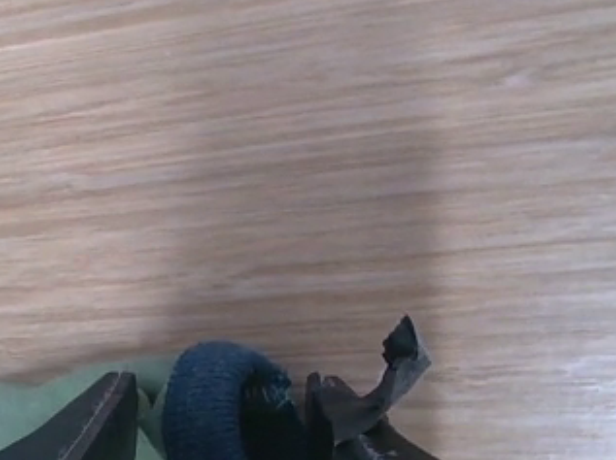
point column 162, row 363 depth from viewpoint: 16 centimeters
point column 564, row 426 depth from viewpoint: 14 centimeters
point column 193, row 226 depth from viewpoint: 15 centimeters
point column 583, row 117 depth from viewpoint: 14 centimeters
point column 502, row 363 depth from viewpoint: 15 centimeters
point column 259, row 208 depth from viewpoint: 15 centimeters
